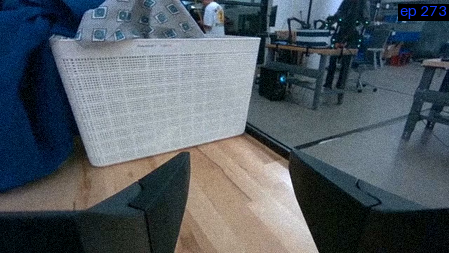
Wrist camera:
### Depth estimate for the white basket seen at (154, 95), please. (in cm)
39.2

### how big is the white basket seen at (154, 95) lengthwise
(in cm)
32.9

